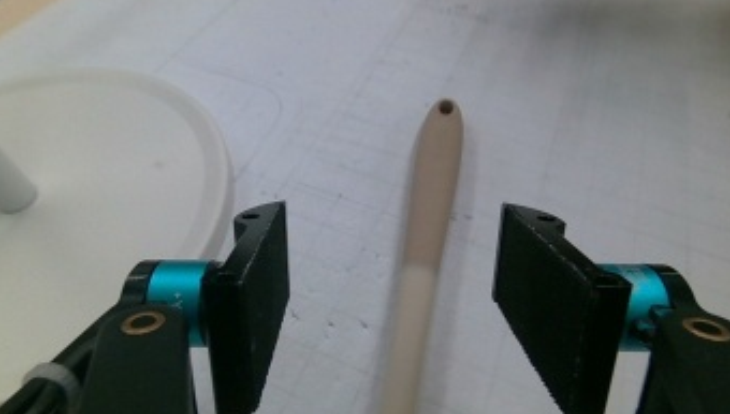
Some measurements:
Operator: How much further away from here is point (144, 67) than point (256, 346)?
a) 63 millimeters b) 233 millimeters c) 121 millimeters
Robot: b) 233 millimeters
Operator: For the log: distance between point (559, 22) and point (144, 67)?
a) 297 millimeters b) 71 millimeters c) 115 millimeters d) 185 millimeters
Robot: a) 297 millimeters
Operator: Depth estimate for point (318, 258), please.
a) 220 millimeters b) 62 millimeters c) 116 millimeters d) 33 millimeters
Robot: a) 220 millimeters
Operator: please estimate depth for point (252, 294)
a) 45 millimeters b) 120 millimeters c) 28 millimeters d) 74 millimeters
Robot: d) 74 millimeters
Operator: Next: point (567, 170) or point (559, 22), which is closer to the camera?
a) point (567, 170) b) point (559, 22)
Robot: a) point (567, 170)
